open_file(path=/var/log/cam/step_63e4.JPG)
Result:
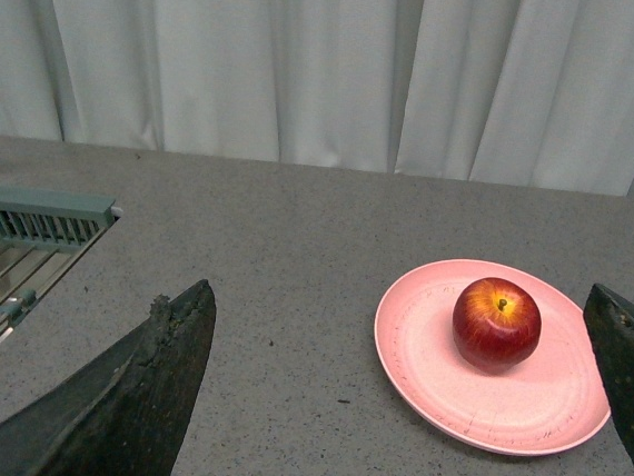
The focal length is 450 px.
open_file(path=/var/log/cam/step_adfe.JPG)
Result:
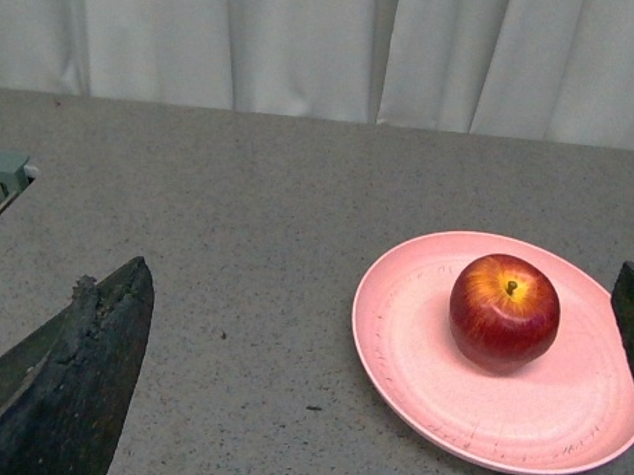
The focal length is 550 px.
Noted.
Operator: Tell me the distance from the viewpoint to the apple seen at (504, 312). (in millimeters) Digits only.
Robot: 381
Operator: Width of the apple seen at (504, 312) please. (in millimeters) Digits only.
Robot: 78
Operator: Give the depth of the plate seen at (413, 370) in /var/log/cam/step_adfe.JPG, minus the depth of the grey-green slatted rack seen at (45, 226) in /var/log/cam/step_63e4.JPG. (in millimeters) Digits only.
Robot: -239
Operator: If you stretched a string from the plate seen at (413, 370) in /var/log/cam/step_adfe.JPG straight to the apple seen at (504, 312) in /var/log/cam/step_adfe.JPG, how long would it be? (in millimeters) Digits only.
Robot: 84
